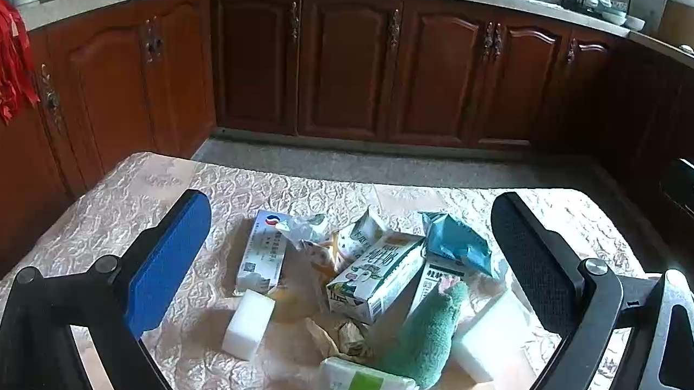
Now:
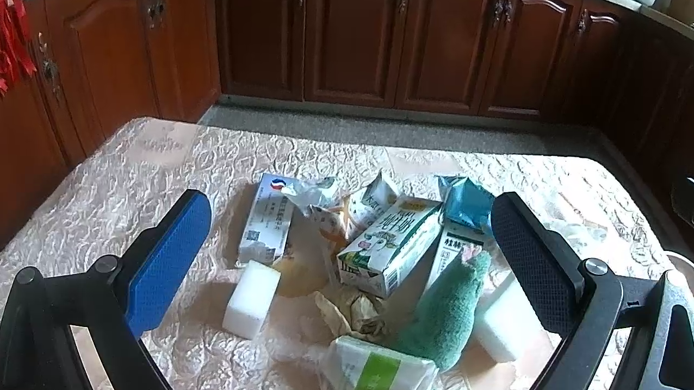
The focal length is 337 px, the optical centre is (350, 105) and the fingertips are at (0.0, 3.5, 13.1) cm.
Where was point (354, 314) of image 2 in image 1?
[342, 338]
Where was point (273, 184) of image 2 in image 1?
[268, 220]
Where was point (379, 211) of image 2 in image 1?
[366, 245]
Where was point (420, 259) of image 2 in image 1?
[403, 289]
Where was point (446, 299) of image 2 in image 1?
[425, 324]
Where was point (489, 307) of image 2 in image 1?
[467, 332]
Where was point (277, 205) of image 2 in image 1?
[271, 239]
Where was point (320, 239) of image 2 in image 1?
[311, 271]
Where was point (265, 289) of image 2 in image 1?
[260, 315]
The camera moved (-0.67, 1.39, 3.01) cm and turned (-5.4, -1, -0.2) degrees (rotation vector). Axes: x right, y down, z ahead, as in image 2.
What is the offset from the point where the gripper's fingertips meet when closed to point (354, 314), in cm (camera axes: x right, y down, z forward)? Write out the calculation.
Same point in image 1: (342, 338)
Lens distortion: too large to triangulate
Depth by eye ≈ 22.5 cm
Right of the camera ≈ 0.4 cm
Down from the camera ≈ 16.3 cm
From the fingertips = (right, down, depth) − fingertips = (0.4, 16.3, 22.5) − (0.0, 3.5, 13.1) = (0.4, 12.8, 9.4) cm
Between the fingers? no
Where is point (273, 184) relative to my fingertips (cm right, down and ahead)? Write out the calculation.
Same point in image 1: (268, 220)
Lens distortion: small
With the camera's turn undone = (268, 220) rotated by (5.4, 1, 0.2) degrees = (276, 185)
Shift in x = 276 − 273 = 3 px, too small to triangulate
Depth by eye ≈ 37.5 cm
Right of the camera ≈ -8.8 cm
Down from the camera ≈ 9.2 cm
From the fingertips = (right, down, depth) − fingertips = (-8.8, 9.2, 37.5) − (0.0, 3.5, 13.1) = (-8.8, 5.7, 24.4) cm
Between the fingers? no
